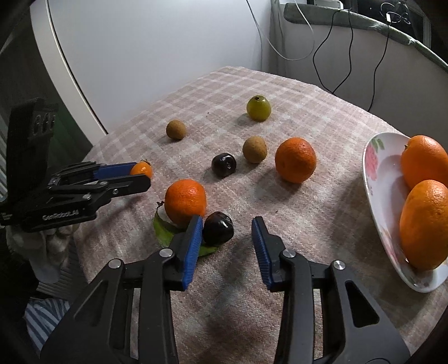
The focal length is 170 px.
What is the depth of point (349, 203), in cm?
12.8
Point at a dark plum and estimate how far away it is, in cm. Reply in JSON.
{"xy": [218, 228], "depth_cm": 11.6}
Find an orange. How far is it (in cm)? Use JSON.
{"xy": [184, 203], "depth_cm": 12.2}
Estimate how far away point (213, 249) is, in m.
0.122
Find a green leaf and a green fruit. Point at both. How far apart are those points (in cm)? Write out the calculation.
Green leaf: pixel (165, 232), depth ≈ 12.7 cm
Green fruit: pixel (258, 107), depth ≈ 20.8 cm
Offset across the image ≈ 16.2 cm
Depth offset = 20.8 - 12.7 = 8.1 cm
Straight-line distance = sqrt(offset across the image^2 + depth offset^2) = sqrt(16.2^2 + 8.1^2) = 18.1 cm
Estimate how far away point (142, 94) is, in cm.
31.9
